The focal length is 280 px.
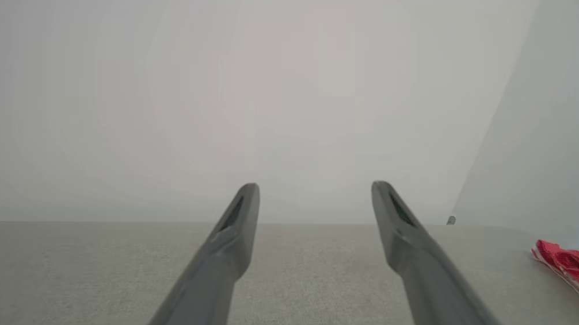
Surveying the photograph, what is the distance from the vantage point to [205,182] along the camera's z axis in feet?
1.82

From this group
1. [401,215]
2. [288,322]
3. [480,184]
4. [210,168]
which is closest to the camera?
[401,215]

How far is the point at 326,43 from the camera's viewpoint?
490 millimetres

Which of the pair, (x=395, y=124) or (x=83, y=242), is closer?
(x=83, y=242)

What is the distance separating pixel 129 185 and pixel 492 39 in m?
0.79

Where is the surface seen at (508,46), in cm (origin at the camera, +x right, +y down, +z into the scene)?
(49.6, -26.4, 58.0)

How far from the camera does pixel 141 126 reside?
48.8cm

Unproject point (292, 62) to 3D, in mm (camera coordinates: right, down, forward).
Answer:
(5, -176, 491)

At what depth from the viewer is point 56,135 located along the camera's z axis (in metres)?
0.47

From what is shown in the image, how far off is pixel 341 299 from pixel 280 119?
33.2cm

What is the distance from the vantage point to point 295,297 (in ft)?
0.99

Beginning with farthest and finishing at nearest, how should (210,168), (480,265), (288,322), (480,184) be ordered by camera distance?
1. (480,184)
2. (210,168)
3. (480,265)
4. (288,322)

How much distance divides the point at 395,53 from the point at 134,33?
1.453 feet

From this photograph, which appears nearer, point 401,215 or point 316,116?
point 401,215

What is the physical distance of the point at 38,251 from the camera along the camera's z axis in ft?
1.06

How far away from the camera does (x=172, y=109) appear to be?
1.594 feet

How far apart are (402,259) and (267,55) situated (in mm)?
455

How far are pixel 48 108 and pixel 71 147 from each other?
67 mm

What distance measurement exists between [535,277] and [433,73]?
1.338ft

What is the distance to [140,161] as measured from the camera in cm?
51.1

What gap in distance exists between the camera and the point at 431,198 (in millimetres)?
719

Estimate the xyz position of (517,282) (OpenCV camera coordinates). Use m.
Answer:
(0.318, 0.170, 0.371)

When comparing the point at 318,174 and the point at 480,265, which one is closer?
the point at 480,265
